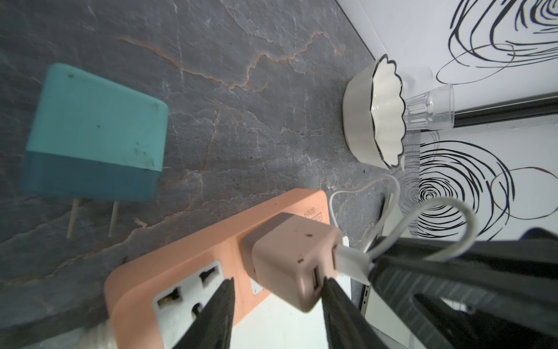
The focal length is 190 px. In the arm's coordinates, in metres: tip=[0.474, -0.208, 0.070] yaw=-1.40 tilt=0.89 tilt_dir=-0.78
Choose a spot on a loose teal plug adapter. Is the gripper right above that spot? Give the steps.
Loose teal plug adapter: pixel (96, 121)
Spot straight below the gripper: (277, 287)
Gap right in the picture ≈ -0.063 m
Gap up in the picture ≈ 0.072 m
Picture right, in the arm's axes = (cos(yaw), sin(yaw)) = (cos(-1.40), sin(-1.40)) = (0.170, -0.985)
Picture up, in the arm's axes = (-sin(yaw), cos(yaw)) = (0.985, 0.170)
Move = gap right × picture right + gap up × picture up = -0.063 × (0.170, -0.985) + 0.072 × (0.985, 0.170) = (0.060, 0.074) m
Goal = tip + move = (0.474, -0.208) + (0.060, 0.074) = (0.534, -0.134) m
Length of the move = √(0.060² + 0.074²) = 0.095 m
Lined up (within 0.02 m)? 0.095 ≥ 0.02, so no
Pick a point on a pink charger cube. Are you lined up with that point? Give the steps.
Pink charger cube: pixel (296, 256)
Spot straight below the gripper: (277, 287)
Gap right in the picture ≈ 0.003 m
Gap up in the picture ≈ 0.016 m
Picture right, in the arm's axes = (cos(yaw), sin(yaw)) = (cos(-1.40), sin(-1.40)) = (0.170, -0.985)
Picture up, in the arm's axes = (-sin(yaw), cos(yaw)) = (0.985, 0.170)
Move = gap right × picture right + gap up × picture up = 0.003 × (0.170, -0.985) + 0.016 × (0.985, 0.170) = (0.016, 0.000) m
Goal = tip + move = (0.474, -0.208) + (0.016, 0.000) = (0.490, -0.208) m
Length of the move = √(0.016² + 0.000²) = 0.016 m
Lined up (within 0.02 m)? 0.016 < 0.02, so yes
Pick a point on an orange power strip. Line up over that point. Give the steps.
Orange power strip: pixel (181, 256)
Spot straight below the gripper: (277, 287)
Gap right in the picture ≈ -0.031 m
Gap up in the picture ≈ 0.013 m
Picture right, in the arm's axes = (cos(yaw), sin(yaw)) = (cos(-1.40), sin(-1.40)) = (0.170, -0.985)
Picture up, in the arm's axes = (-sin(yaw), cos(yaw)) = (0.985, 0.170)
Move = gap right × picture right + gap up × picture up = -0.031 × (0.170, -0.985) + 0.013 × (0.985, 0.170) = (0.008, 0.033) m
Goal = tip + move = (0.474, -0.208) + (0.008, 0.033) = (0.482, -0.175) m
Length of the move = √(0.008² + 0.033²) = 0.034 m
Lined up to begin with (within 0.02 m)? 0.034 ≥ 0.02, so no
